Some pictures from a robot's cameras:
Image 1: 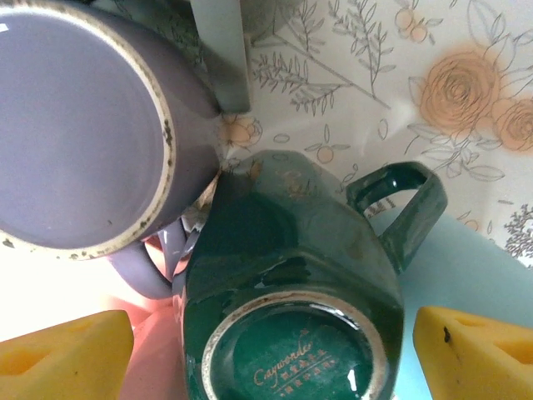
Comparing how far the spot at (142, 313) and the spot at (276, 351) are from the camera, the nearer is the spot at (276, 351).
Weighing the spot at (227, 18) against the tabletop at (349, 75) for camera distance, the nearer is the spot at (227, 18).
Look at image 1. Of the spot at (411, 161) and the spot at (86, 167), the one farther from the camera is the spot at (411, 161).
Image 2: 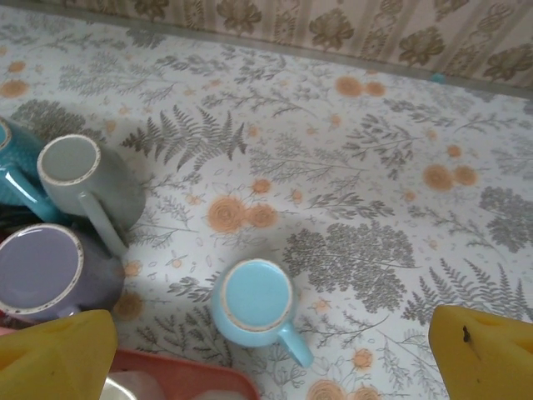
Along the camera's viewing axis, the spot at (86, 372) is 8 centimeters out.
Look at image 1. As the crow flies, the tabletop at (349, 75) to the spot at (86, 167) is 13 centimeters.
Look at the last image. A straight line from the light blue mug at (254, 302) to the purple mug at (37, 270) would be 18 centimeters long.
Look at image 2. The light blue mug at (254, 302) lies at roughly 25 centimeters from the camera.
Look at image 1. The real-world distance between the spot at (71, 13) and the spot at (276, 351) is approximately 10 centimeters.
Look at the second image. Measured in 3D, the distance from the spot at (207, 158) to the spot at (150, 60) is 18 centimeters.
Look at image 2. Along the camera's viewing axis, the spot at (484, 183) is 43 centimeters out.
